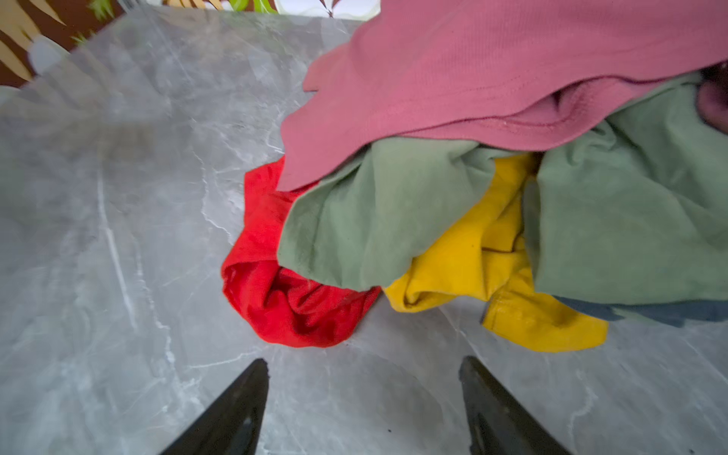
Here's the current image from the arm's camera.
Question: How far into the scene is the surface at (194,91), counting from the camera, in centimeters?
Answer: ~38.1 centimeters

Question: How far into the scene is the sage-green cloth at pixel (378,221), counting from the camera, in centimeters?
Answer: ~12.6 centimeters

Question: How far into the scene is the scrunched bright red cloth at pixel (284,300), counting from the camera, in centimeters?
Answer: ~18.0 centimeters

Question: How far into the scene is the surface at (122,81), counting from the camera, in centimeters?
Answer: ~40.9 centimeters

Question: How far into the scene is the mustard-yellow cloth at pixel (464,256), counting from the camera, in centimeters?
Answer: ~13.9 centimeters

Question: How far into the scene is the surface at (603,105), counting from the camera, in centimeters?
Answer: ~11.8 centimeters

